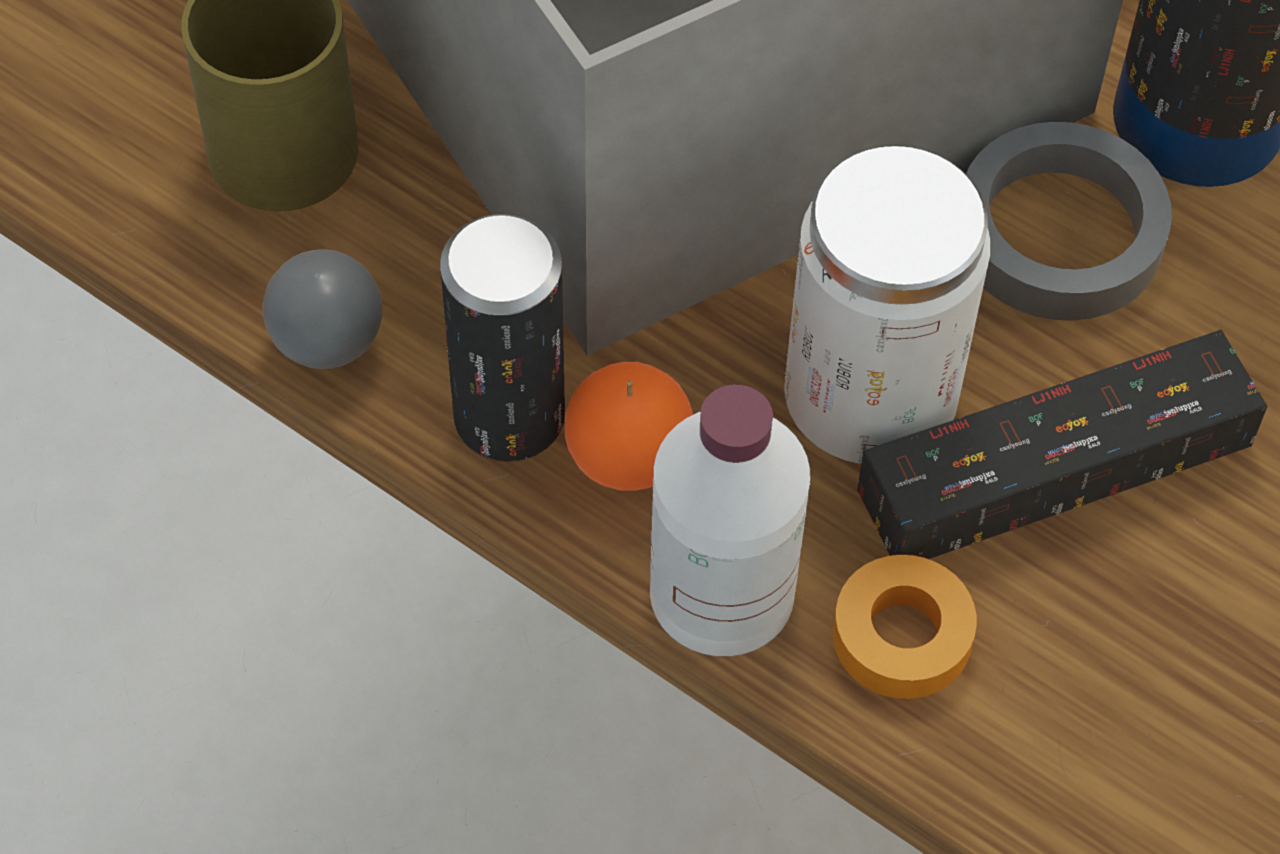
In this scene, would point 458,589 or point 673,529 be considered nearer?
point 673,529

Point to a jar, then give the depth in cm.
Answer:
(884, 299), 117.1 cm

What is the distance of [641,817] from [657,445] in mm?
969

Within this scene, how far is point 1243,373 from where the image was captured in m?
1.275

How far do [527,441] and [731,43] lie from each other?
0.715 feet

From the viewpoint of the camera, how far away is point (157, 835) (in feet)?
7.053

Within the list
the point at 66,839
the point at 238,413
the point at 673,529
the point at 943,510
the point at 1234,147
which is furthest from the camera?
the point at 238,413

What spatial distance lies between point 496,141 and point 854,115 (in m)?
0.170

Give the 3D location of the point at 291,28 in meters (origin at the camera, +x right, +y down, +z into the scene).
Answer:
(-0.173, -0.198, 1.353)

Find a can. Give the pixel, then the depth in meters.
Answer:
(504, 336), 1.192 meters

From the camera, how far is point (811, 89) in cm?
123.8

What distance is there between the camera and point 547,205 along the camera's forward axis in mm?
1268

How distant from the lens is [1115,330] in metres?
1.332

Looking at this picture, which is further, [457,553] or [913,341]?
[457,553]

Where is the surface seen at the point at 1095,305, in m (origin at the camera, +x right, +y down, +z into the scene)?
(0.221, -0.059, 1.325)

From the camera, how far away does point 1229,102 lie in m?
1.319

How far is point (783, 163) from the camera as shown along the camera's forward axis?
1.276 m

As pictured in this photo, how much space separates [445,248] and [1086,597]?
1.103 ft

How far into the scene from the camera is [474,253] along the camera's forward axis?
1.188 metres
